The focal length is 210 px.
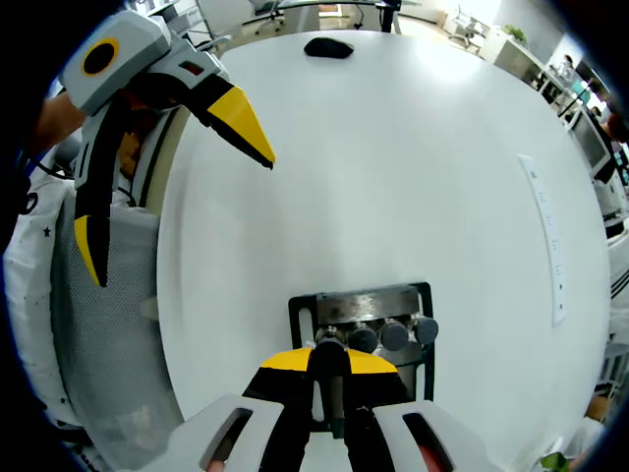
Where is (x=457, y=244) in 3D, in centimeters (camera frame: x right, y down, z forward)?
(14.6, -0.9, 19.6)

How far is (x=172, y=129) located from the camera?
116.7cm

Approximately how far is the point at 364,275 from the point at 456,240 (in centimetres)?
11.3

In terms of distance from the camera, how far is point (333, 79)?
25.0cm

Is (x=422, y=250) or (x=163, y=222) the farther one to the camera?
(x=163, y=222)

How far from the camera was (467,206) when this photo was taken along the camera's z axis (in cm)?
20.3

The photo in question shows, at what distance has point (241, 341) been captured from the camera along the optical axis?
0.188 metres

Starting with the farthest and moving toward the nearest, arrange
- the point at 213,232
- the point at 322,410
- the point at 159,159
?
the point at 159,159, the point at 213,232, the point at 322,410

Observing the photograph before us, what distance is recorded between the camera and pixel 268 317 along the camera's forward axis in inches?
7.55

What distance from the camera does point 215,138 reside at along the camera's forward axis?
0.777ft

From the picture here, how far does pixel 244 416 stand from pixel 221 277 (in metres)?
0.174

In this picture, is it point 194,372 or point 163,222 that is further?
point 163,222

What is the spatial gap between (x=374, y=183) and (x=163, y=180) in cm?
154.6

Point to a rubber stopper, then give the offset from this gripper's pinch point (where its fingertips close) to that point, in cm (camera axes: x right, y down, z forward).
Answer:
(329, 350), offset (-0.1, -0.3, -1.0)

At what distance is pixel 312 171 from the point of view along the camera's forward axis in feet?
0.712

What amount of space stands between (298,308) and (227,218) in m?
0.124

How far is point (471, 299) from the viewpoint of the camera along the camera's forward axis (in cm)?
18.5

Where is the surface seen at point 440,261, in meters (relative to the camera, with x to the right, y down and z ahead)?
(0.121, 0.009, 0.194)
